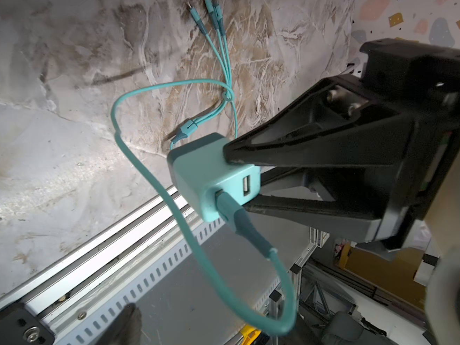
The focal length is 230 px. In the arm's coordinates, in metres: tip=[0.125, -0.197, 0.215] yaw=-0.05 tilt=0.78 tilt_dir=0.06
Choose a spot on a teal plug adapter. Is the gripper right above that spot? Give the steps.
Teal plug adapter: at (203, 174)
Spot straight below the gripper: (64, 176)
Offset right in the picture ≈ 0.030 m
Offset up in the picture ≈ 0.039 m
Picture right, in the arm's axes = (cos(yaw), sin(yaw)) = (cos(-0.05), sin(-0.05)) = (0.999, -0.050)
Picture up, in the arm's axes = (-sin(yaw), cos(yaw)) = (0.050, 0.999)
Move = offset right × picture right + offset up × picture up = 0.030 × (0.999, -0.050) + 0.039 × (0.050, 0.999) = (0.032, 0.037) m
Goal = tip + move = (0.125, -0.197) + (0.032, 0.037) = (0.157, -0.160) m
Length of the move = √(0.032² + 0.037²) = 0.049 m
Lined up (within 0.02 m)? 0.049 ≥ 0.02, so no
